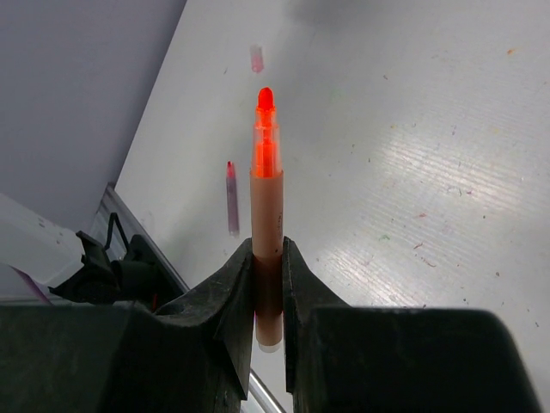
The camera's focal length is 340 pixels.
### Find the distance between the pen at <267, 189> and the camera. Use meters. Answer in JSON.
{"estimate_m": 0.106}

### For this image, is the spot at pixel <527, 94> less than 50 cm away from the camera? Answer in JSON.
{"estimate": true}

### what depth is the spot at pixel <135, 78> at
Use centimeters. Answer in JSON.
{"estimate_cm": 67.8}

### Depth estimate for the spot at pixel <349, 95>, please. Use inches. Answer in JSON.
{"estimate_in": 14.5}

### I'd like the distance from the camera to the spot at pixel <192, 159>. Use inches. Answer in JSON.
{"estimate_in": 21.5}

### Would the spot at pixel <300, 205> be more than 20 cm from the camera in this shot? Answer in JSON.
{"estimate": true}

